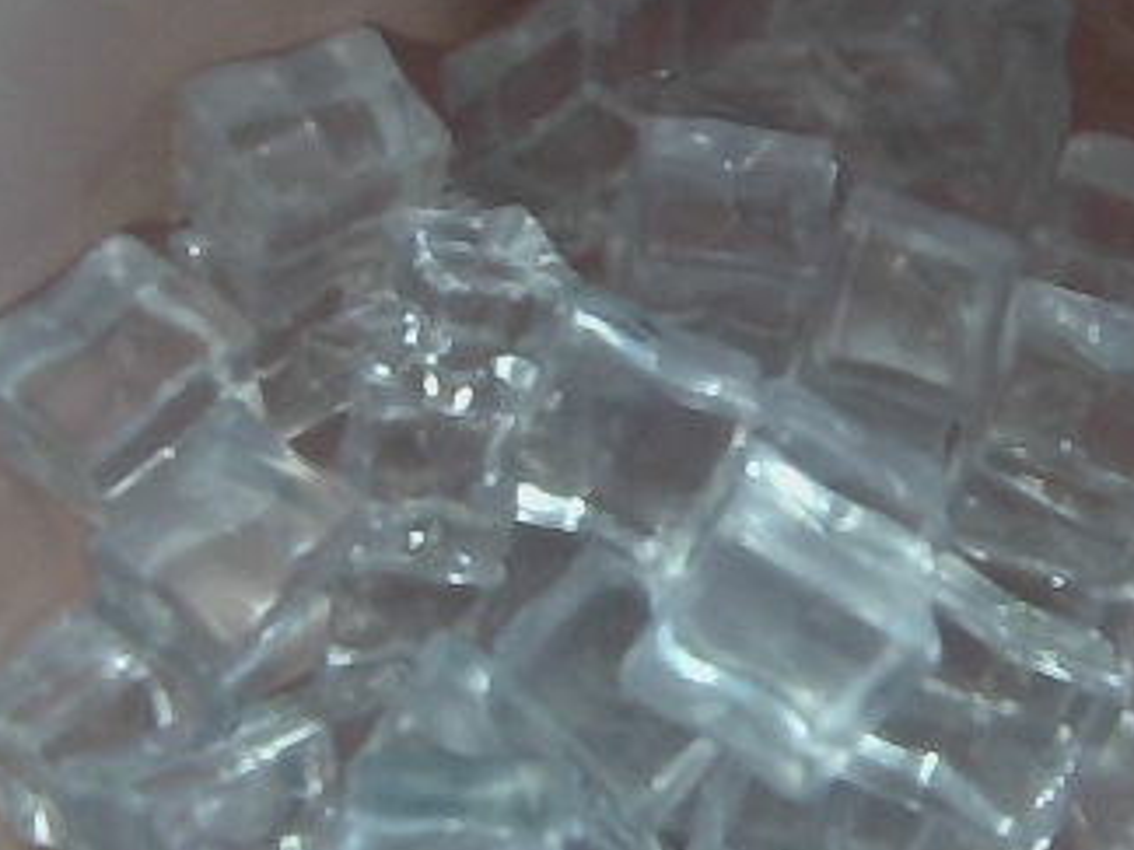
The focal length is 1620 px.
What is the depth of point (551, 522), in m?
0.176
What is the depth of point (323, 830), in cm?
17.7
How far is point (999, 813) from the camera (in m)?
0.177
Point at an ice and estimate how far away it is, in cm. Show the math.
Pixel: (99, 369)
Edges: (49, 288), (166, 445)
Apparent size = sqrt((166 - 49)^2 + (445 - 288)^2) = 196 px
Physical size ≈ 2.2 cm
Distance from the camera = focal length * physical size / apparent size = 1620 * 2.2 / 196 = 18.2 cm
